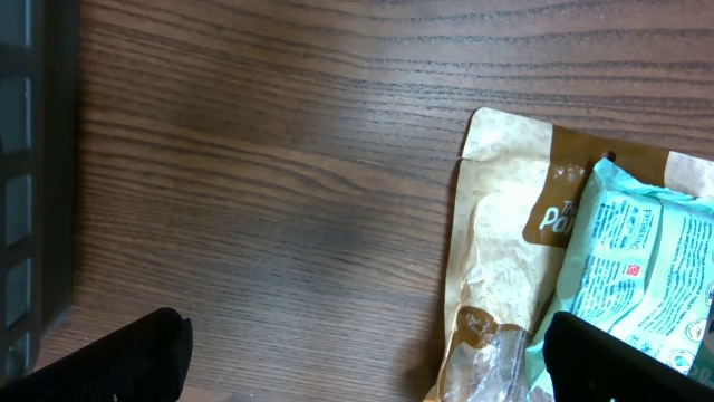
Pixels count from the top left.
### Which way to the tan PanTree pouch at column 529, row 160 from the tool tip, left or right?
right

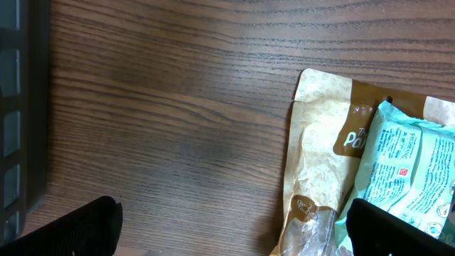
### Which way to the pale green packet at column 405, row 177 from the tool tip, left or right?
right

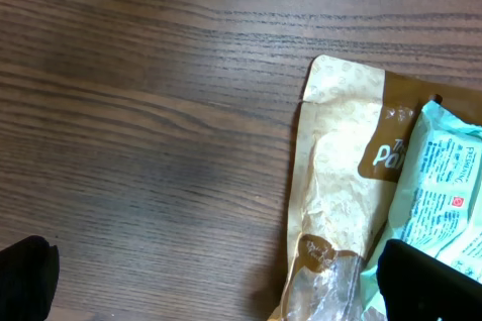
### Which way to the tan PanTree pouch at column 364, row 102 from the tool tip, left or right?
right

